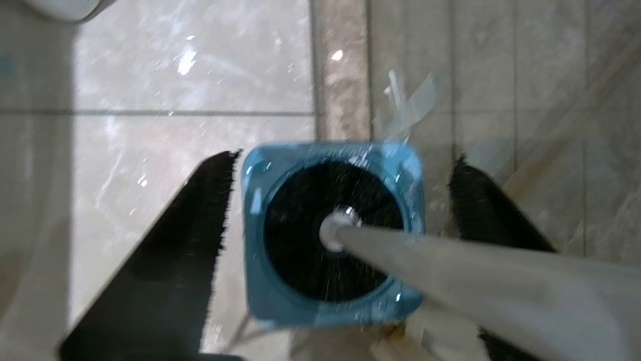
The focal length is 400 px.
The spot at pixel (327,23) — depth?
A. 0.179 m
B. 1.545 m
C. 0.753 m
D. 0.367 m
D
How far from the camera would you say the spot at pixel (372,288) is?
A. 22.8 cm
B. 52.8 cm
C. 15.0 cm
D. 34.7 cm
A
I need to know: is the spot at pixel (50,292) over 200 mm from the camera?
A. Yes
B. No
A
